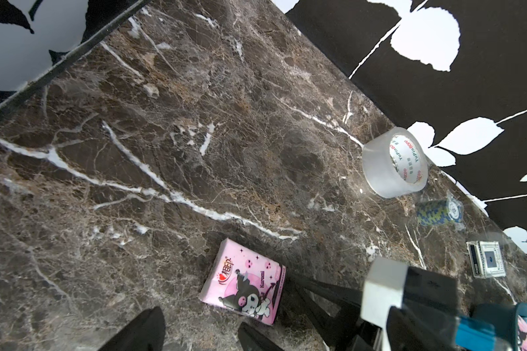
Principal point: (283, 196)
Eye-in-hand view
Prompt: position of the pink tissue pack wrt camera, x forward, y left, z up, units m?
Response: (0.202, 0.032, -0.077)

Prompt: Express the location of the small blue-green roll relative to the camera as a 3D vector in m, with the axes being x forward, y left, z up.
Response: (0.365, -0.257, -0.029)

